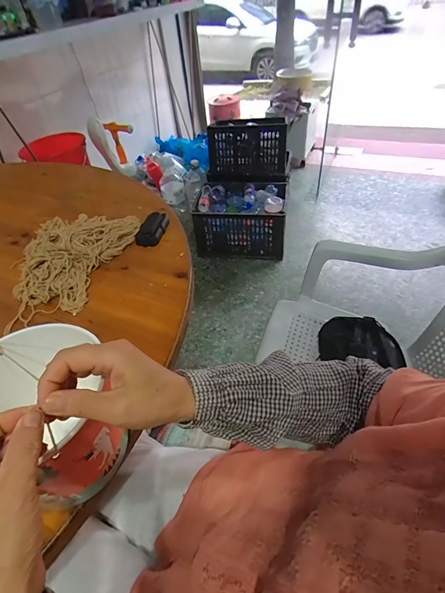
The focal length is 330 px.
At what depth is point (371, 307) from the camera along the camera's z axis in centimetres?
152.7

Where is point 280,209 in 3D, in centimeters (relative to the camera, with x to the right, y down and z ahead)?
(28.5, -42.8, 162.0)

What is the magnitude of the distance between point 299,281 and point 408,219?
3.001 feet

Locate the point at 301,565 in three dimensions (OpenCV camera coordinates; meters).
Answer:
(0.059, 0.203, 0.248)

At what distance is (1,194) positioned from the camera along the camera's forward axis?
948mm

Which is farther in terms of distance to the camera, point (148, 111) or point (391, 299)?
point (148, 111)

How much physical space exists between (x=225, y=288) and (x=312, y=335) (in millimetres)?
797

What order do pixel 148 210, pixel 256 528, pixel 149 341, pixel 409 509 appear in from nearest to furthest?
pixel 409 509 → pixel 256 528 → pixel 149 341 → pixel 148 210

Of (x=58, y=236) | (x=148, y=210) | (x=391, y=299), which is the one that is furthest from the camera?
(x=391, y=299)

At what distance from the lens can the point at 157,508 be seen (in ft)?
1.650

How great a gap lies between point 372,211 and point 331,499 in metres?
2.114

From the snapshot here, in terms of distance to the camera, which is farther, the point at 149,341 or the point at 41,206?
the point at 41,206

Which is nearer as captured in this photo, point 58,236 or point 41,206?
point 58,236

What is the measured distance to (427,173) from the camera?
2.381 metres

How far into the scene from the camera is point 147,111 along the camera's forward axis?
2.497m

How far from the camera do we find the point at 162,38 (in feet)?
6.921

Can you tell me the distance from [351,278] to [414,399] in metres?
1.476

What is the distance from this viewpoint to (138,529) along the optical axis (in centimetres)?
50.6

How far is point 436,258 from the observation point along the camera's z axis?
0.795 m

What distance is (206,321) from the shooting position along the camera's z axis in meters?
1.547

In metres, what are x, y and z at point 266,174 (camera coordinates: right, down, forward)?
(0.254, -0.700, 1.878)

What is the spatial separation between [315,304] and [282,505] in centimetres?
69.2

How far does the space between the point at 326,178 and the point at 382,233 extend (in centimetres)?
67.7
